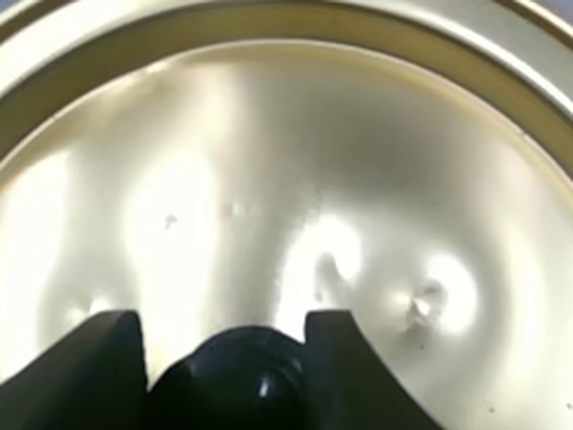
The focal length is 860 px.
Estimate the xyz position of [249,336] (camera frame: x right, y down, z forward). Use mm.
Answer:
(-5, 17, 127)

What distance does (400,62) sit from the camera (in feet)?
0.49

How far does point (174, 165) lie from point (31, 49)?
33mm

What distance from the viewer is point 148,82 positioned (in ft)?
0.51

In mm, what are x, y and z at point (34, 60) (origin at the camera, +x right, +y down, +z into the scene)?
(-45, -28, 151)

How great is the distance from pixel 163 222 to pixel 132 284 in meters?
0.01

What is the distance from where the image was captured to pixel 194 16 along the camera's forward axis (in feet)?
0.49

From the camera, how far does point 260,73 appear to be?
15.3 cm

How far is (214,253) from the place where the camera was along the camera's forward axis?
15.0 centimetres

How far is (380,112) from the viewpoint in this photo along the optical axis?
0.486ft

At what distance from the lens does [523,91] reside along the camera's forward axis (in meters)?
0.14

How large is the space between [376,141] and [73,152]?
0.180 ft

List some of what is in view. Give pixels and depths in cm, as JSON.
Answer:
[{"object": "black knob", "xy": [229, 428], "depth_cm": 11.8}]

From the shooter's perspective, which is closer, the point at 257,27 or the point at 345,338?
the point at 345,338

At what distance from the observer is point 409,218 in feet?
0.48

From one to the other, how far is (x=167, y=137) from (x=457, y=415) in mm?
69

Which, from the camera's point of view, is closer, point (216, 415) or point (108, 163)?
point (216, 415)
